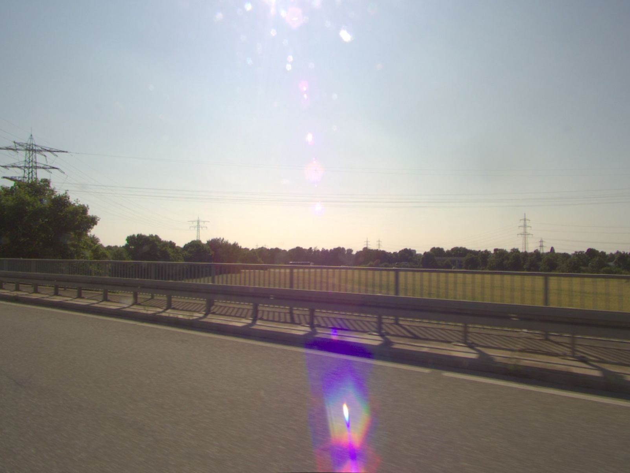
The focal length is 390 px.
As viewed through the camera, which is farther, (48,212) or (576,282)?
(48,212)

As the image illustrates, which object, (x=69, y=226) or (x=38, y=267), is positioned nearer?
(x=38, y=267)

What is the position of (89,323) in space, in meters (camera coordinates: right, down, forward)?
(-4.46, 1.66, 7.72)

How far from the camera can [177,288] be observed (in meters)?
8.53

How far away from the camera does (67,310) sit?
938 cm

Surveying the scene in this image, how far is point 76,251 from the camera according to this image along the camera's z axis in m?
29.4

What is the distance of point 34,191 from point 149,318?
905 inches

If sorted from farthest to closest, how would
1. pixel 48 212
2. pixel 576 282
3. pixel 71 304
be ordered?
pixel 48 212 → pixel 71 304 → pixel 576 282

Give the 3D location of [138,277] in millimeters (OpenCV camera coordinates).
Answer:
(-5115, 1154, 11305)

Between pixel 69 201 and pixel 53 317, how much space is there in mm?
20474

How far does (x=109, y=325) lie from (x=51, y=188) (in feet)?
77.8

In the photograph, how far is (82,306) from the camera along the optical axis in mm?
9546

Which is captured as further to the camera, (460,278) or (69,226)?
(69,226)

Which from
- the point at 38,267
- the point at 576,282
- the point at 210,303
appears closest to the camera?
the point at 576,282

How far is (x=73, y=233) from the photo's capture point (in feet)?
81.6

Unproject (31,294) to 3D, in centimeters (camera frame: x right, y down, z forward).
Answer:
(-867, 172, 1195)

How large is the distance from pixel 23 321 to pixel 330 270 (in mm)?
6355

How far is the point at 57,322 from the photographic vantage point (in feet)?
25.9

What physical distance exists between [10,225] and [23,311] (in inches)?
680

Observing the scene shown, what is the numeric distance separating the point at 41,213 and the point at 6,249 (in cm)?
279

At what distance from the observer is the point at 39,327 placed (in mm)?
7420

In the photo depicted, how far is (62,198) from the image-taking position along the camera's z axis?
81.7ft

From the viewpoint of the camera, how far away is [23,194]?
23.8m
